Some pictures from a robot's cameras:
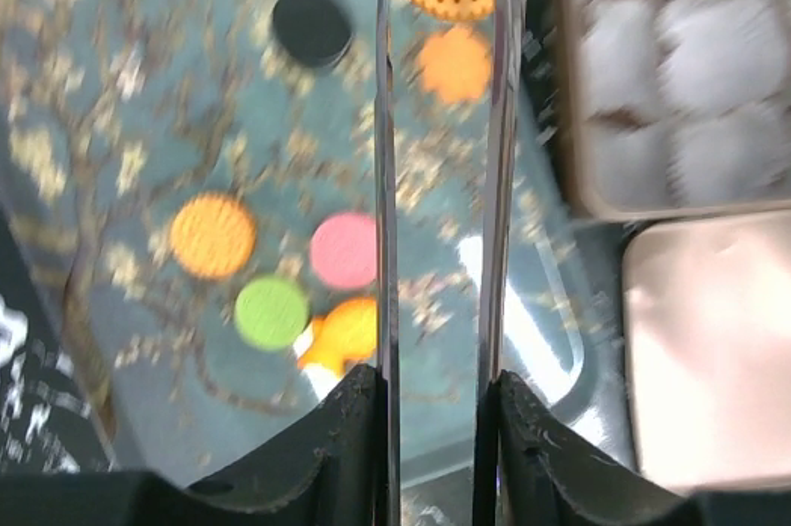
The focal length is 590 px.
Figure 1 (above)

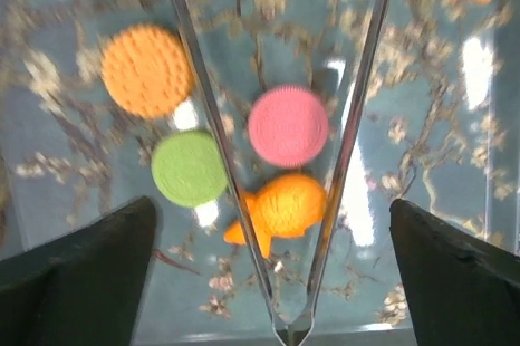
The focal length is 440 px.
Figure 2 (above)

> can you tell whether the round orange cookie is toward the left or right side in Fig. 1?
left
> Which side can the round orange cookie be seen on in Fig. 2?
left
